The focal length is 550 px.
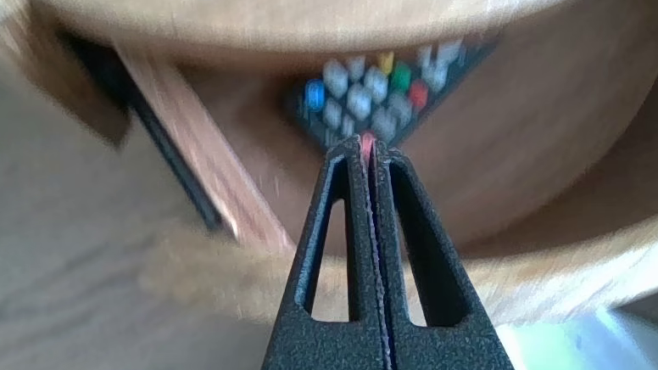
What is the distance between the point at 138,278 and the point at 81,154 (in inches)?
7.35

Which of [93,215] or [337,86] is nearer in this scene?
[337,86]

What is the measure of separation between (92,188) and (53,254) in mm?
99

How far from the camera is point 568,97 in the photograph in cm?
27.5

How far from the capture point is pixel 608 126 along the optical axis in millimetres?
276

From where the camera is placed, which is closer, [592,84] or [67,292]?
[592,84]

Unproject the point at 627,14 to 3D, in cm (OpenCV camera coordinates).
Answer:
(15.4, -8.8, 28.3)

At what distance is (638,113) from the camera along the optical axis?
27.4cm

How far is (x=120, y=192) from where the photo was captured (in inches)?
29.12

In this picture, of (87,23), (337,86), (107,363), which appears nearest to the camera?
(87,23)

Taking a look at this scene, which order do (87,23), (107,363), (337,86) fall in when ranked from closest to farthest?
(87,23) → (337,86) → (107,363)

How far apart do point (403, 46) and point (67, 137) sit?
2.199 feet

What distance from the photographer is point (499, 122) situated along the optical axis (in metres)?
0.27

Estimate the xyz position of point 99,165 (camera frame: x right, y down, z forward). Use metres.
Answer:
(-0.314, -0.027, 0.741)

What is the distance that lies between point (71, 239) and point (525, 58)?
0.65 m

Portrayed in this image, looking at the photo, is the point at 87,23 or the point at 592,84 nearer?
the point at 87,23

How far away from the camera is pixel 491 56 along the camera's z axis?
10.82 inches

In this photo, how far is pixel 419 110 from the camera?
25.8 cm

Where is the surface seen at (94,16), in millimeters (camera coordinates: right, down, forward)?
(-73, -52, 168)

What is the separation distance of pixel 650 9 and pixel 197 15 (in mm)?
242

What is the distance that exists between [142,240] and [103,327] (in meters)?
0.12

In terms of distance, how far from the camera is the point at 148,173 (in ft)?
2.45

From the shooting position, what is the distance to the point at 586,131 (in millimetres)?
274
